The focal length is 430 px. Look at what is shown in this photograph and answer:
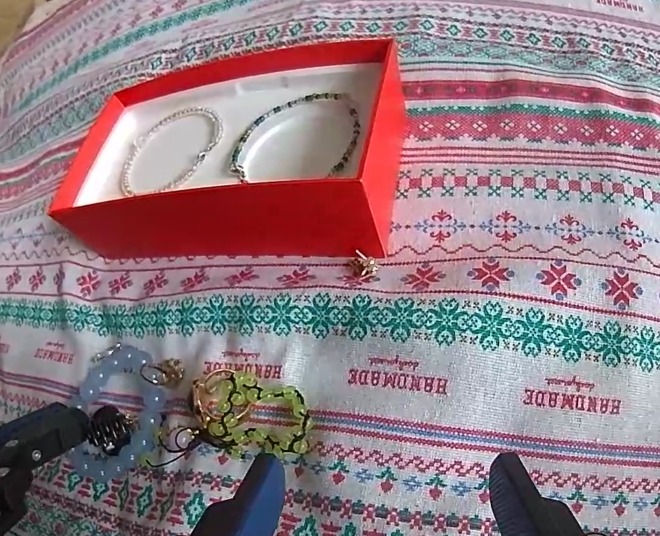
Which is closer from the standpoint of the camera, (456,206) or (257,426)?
(257,426)

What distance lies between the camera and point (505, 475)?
8.8cm

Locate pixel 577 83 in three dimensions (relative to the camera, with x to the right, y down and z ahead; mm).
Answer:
(139, -119, 210)

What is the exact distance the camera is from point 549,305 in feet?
0.51

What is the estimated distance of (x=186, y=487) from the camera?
0.544 feet

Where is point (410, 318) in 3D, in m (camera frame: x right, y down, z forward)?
(0.032, 0.020, 0.166)

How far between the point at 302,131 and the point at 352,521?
0.17m

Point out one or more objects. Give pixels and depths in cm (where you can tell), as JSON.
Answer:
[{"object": "pearl bracelet", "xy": [168, 149]}, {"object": "dark green bracelet", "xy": [298, 135]}, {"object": "patterned bedspread", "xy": [612, 229], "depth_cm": 16.9}, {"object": "red box", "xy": [235, 223], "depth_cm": 19.4}, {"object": "green bead bracelet", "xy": [256, 415]}]

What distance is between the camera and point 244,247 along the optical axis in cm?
21.5

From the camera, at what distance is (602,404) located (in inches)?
5.43

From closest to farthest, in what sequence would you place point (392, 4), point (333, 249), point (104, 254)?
point (333, 249) < point (104, 254) < point (392, 4)

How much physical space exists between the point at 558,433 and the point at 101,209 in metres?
0.23

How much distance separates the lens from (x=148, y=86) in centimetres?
23.8

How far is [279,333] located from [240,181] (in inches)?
2.90

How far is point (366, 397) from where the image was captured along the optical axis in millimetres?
168

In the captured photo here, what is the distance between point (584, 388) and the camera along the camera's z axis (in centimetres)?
14.3

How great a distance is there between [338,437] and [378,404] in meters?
0.02

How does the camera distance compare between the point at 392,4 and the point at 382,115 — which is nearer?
the point at 382,115
